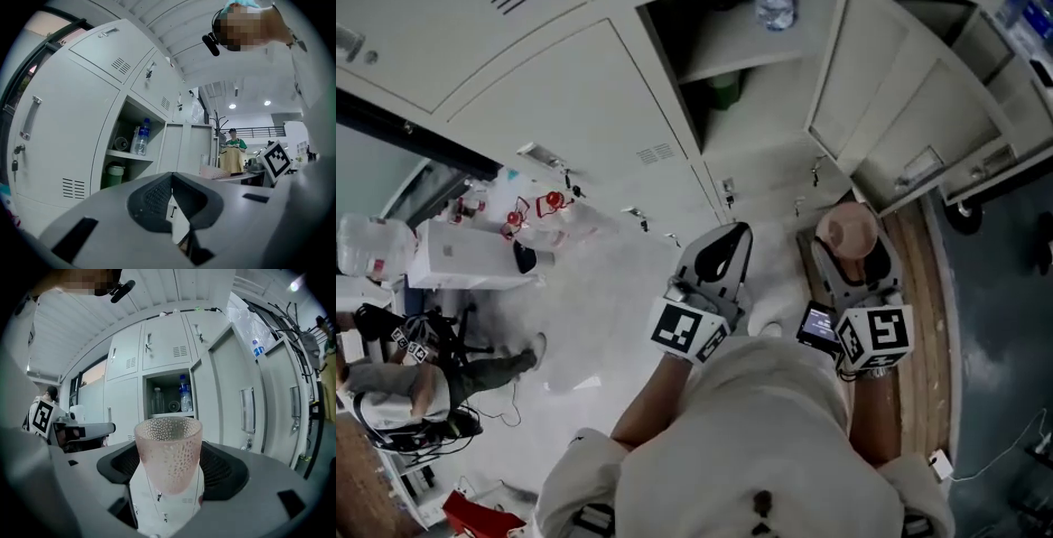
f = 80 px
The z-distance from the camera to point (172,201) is 308mm.
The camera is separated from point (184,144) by 381mm.
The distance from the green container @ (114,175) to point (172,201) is 294mm.
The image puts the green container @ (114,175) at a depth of 291mm.
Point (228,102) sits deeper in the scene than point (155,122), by 3949mm.
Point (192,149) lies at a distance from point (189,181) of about 309mm.
